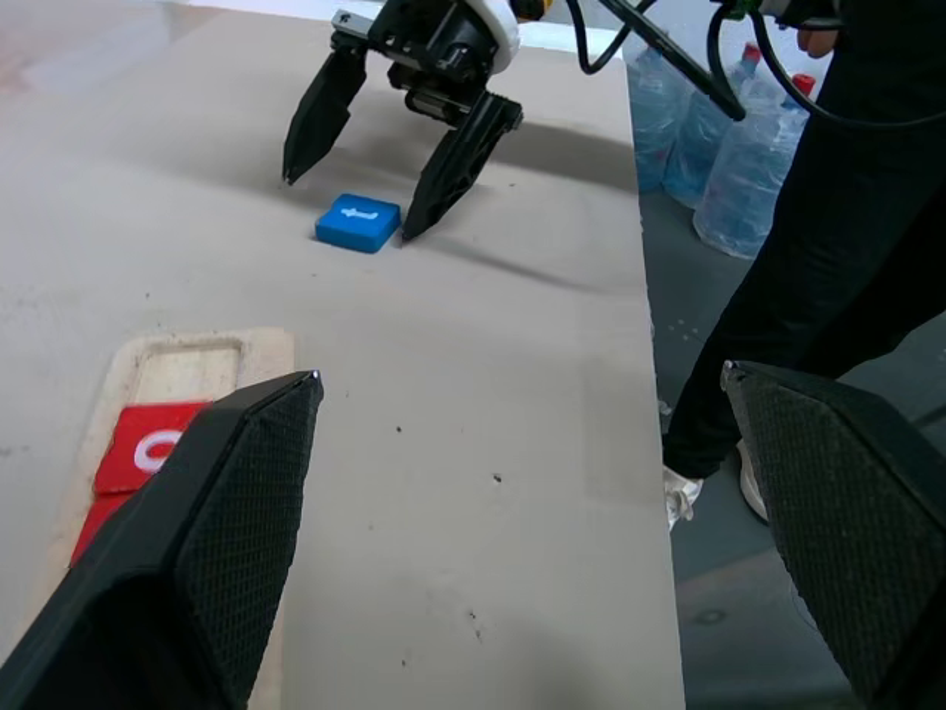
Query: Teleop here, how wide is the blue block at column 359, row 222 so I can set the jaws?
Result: 3.2 cm
